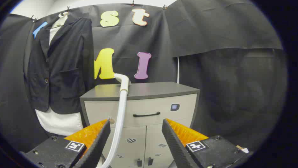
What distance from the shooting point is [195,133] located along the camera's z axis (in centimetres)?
9.6

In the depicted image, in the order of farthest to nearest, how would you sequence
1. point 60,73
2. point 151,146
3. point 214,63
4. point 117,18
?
1. point 117,18
2. point 214,63
3. point 151,146
4. point 60,73

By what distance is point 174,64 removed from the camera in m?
1.032

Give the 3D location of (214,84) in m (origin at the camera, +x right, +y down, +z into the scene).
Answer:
(0.500, 0.007, 0.658)

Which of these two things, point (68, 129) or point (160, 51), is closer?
point (68, 129)

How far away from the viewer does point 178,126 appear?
0.118 meters

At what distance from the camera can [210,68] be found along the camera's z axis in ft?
2.217

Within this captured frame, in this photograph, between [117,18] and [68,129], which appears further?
[117,18]

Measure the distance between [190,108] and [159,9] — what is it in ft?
4.190

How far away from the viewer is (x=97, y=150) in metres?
0.071

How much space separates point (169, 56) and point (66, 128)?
1.109 metres

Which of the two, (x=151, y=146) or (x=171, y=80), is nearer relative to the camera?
(x=151, y=146)

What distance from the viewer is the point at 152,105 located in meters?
0.408

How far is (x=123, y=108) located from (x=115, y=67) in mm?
703

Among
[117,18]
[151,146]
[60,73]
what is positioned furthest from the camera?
[117,18]

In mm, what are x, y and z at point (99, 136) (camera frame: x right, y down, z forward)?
(-51, 66, 86)

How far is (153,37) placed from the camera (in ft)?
3.184

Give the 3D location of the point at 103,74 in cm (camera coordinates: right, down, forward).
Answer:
(-41.4, -10.2, 86.6)

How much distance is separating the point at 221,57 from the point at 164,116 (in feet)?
1.950

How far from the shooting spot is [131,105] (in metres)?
0.385

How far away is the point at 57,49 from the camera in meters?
0.337

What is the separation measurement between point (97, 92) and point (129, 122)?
0.214 m

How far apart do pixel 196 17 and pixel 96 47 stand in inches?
37.48
